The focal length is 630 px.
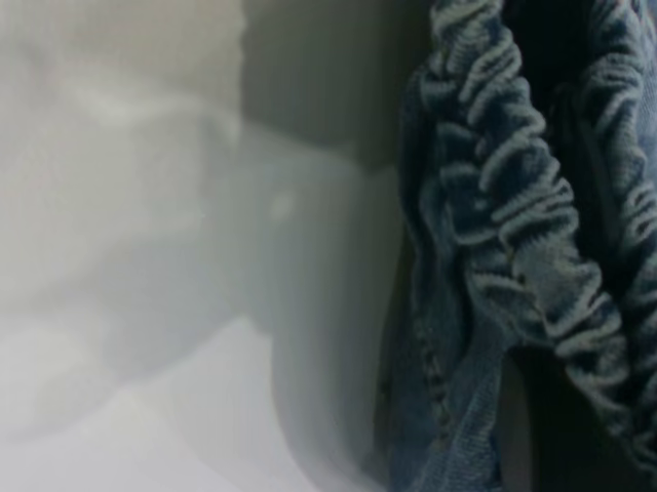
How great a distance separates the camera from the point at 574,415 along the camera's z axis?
10.1 cm

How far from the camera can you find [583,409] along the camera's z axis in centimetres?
10.3

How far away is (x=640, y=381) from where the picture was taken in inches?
4.15

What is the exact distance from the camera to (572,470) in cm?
8.6

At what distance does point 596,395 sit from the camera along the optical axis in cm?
10.7

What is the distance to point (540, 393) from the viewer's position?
10.7 centimetres

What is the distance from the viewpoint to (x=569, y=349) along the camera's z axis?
0.109 m
